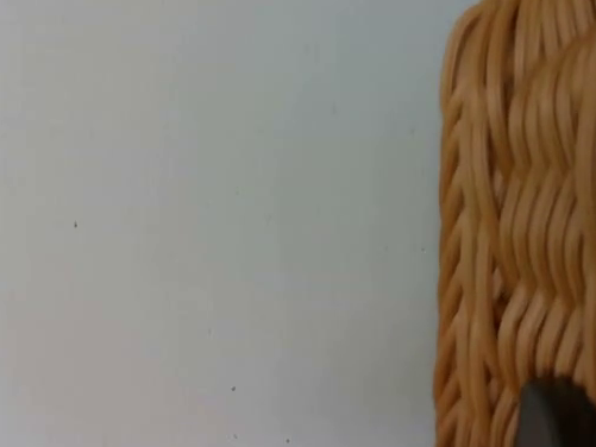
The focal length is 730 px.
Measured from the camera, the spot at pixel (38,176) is 8 inches away.
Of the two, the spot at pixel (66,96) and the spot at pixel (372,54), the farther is the spot at pixel (372,54).
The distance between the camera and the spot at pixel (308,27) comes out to 9 inches.
